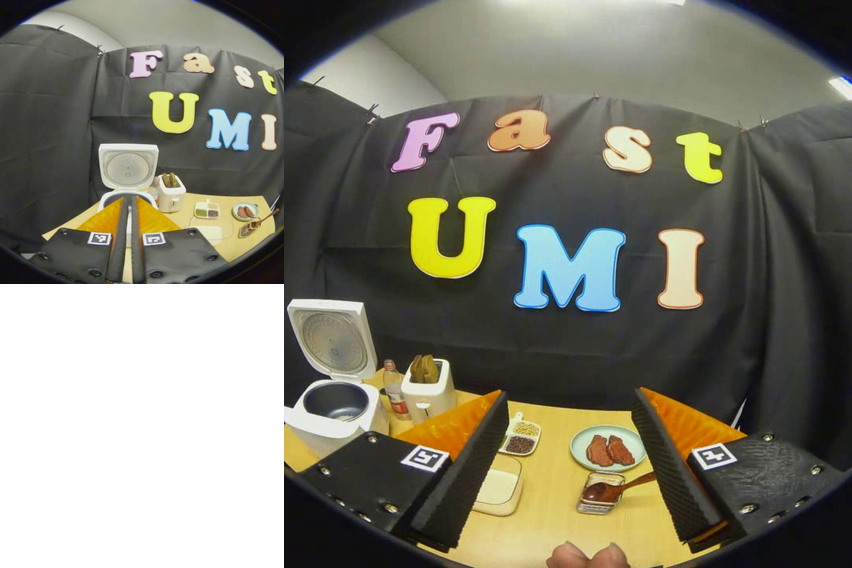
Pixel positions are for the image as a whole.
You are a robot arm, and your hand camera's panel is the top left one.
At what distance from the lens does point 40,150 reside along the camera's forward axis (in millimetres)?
656

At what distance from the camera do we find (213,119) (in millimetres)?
837

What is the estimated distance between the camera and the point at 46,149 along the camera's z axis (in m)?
0.709

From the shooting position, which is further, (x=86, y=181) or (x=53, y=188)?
(x=86, y=181)

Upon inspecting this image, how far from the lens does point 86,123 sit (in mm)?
1064

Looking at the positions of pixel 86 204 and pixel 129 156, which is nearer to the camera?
pixel 129 156

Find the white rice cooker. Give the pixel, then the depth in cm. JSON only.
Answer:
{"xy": [128, 169], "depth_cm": 60.1}

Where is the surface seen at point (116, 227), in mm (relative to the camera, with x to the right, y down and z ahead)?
(-18, 76, 75)

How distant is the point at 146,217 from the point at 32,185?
91.9 centimetres

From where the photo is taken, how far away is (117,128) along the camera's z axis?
1.072 meters

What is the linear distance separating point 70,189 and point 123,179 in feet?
2.073

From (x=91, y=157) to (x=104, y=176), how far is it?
646 mm

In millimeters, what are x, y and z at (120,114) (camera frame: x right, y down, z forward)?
(-188, -272, 1062)

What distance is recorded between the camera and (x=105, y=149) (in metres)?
0.528

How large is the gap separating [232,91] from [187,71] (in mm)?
420

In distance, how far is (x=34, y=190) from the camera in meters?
0.573

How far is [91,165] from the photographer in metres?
1.154
